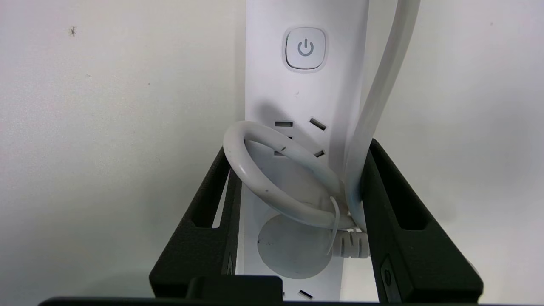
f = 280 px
### Does the camera see the surface at (219, 254) at a greater distance than the surface at (55, 156)? (Y/N)
N

### What distance separates the surface at (477, 282) from the camera? Report lengths in centimeters. Roughly is fine.
7 cm

### Distance, the surface at (212, 131) to the surface at (219, 254)? Report lengths in centimeters. Roughly is fine.
10 cm

### The surface at (487, 109) and the surface at (477, 282): distance? Report lengths in centimeters. Roughly is fine.
14 cm

### Let me know the depth of the surface at (100, 123). Report lengths in centimeters. Roughly is fine.
15 cm

### For this image, determine the depth of the surface at (212, 131). Report lengths in centimeters. Roughly is fine.
16 cm

### Depth to the surface at (487, 109), please. Report lengths in centimeters. Roughly is fine.
17 cm

